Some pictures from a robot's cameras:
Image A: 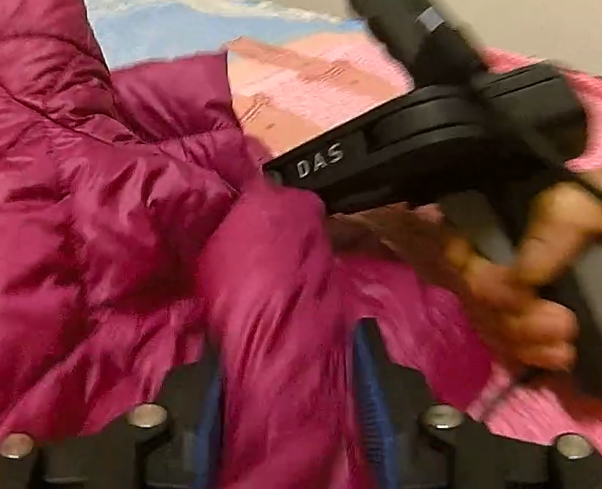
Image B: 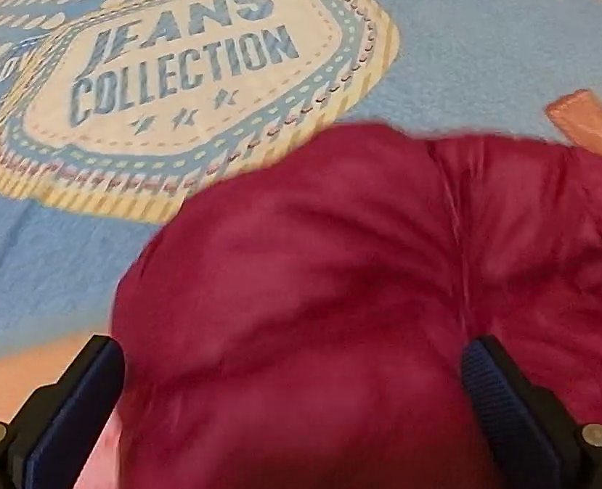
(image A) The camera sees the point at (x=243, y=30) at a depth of 0.56 metres.
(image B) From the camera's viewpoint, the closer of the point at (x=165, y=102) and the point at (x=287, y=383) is the point at (x=287, y=383).
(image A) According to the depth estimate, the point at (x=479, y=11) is 1.18 metres from the camera.
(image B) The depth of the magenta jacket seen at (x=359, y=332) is 0.12 metres.
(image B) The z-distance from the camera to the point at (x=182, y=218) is 0.14 metres.
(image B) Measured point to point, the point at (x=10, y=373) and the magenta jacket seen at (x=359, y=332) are 0.16 metres apart.
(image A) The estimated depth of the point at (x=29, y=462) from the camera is 0.06 metres.
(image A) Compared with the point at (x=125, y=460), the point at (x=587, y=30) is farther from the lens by 0.93 metres.
